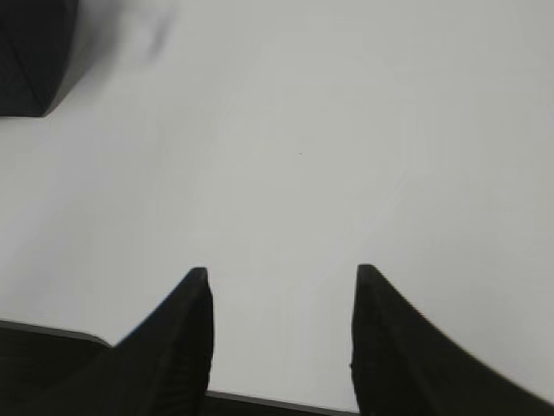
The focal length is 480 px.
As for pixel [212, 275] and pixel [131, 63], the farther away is pixel [131, 63].
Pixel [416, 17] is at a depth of fifty-seven centimetres.
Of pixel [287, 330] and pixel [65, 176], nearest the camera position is pixel [287, 330].
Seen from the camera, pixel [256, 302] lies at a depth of thirty-six centimetres.
